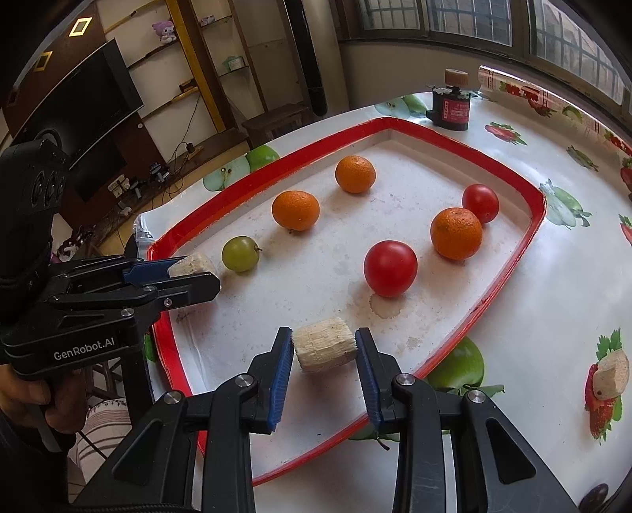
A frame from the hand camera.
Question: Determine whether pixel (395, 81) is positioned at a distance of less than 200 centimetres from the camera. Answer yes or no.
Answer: Yes.

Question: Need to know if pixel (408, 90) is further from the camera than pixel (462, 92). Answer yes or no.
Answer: Yes.

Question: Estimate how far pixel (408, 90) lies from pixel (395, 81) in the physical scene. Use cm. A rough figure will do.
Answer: About 12 centimetres apart.

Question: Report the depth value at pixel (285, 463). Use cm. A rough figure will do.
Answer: That's 10 centimetres.

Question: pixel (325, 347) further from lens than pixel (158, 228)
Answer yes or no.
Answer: No.

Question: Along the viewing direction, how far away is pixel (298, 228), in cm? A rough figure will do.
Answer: Around 18 centimetres.

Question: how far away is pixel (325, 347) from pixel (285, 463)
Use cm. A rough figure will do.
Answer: Roughly 7 centimetres in a straight line.

